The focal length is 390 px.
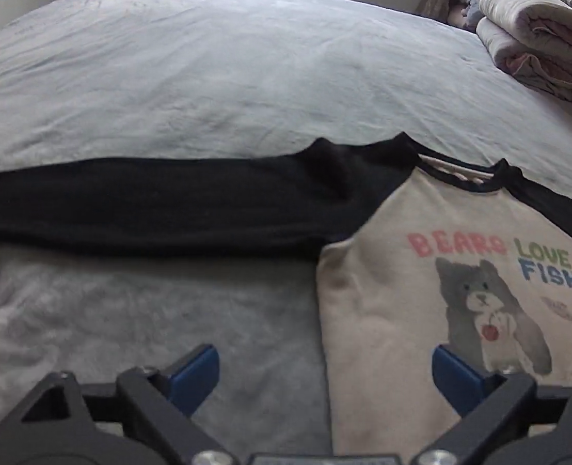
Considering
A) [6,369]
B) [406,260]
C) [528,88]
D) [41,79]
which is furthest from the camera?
[528,88]

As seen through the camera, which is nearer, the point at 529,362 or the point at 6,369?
the point at 6,369

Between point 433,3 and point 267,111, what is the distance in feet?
6.756

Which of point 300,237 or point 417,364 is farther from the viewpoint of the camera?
point 300,237

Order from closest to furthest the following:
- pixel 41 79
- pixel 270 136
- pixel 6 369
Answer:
1. pixel 6 369
2. pixel 270 136
3. pixel 41 79

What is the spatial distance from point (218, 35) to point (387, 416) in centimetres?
72.6

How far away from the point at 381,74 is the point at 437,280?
475 millimetres

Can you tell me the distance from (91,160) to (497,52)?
1.055 m

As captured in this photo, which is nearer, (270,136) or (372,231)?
(372,231)

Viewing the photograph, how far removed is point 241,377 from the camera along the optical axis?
0.211 meters

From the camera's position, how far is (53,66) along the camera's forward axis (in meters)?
0.532

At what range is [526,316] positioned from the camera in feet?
0.874

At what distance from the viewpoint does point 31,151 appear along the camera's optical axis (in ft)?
1.151

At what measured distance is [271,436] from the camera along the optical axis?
0.616ft

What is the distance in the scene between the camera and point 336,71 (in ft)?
1.978

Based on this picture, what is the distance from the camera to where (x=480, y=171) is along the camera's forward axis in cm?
42.4

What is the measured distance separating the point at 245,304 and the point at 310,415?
0.085 metres

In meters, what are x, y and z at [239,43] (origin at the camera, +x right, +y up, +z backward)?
(-0.093, 0.354, -0.659)

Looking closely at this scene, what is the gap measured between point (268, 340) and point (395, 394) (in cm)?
8.5

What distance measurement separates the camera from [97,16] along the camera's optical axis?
0.802 meters

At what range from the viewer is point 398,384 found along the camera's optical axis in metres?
0.215

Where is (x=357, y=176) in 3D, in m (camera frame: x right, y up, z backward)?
(0.068, 0.054, -0.364)

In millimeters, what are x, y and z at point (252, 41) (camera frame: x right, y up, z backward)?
(-72, 368, -678)
